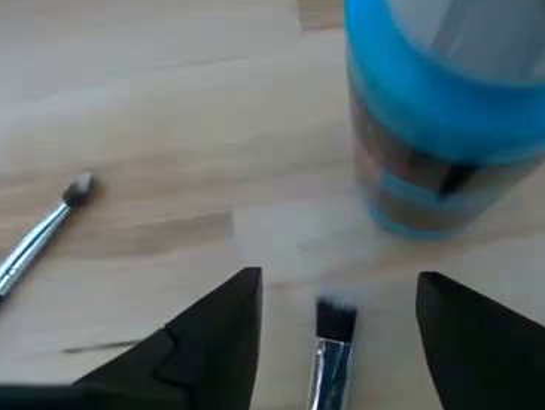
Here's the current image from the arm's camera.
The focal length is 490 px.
1. whats the distance to the paintbrush at <331, 369> from the gripper fingers
Use metres. Reply in plain English.
Distance is 0.023 m.
